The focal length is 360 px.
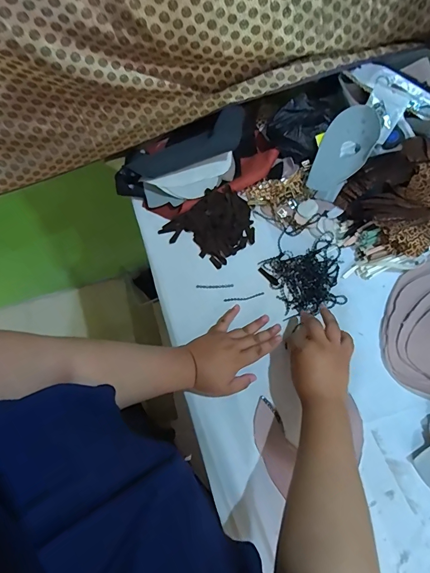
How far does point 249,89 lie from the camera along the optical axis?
685 mm

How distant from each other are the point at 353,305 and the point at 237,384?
24.8cm

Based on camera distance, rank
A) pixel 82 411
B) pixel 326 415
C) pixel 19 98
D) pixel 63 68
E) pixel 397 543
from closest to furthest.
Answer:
pixel 82 411, pixel 326 415, pixel 397 543, pixel 63 68, pixel 19 98

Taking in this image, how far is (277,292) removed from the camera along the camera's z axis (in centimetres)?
62.9

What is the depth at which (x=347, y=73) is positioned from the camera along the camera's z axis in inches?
26.94

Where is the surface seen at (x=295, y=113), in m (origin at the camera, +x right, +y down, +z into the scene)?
(0.149, -0.318, 0.656)

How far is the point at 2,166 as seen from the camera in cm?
73.9

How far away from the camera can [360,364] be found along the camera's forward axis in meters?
0.587

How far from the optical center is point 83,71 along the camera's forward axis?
2.010ft

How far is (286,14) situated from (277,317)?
0.505m

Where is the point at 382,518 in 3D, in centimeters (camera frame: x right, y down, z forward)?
(24.5, 34.1, 52.2)

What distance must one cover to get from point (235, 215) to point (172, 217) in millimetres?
121

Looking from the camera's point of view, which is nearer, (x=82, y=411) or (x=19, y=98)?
(x=82, y=411)

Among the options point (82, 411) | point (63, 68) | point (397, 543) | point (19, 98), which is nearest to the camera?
point (82, 411)

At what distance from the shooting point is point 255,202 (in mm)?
685

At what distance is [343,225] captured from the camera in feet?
2.126

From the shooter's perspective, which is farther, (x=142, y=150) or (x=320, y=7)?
(x=142, y=150)

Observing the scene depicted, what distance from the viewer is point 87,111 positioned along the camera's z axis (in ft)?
2.330

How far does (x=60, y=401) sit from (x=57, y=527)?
0.100m

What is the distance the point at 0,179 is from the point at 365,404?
2.692ft

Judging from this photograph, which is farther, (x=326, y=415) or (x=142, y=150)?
(x=142, y=150)

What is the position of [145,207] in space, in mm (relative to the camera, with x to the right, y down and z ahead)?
(-135, -153, 689)

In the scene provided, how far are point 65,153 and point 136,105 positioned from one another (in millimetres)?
179
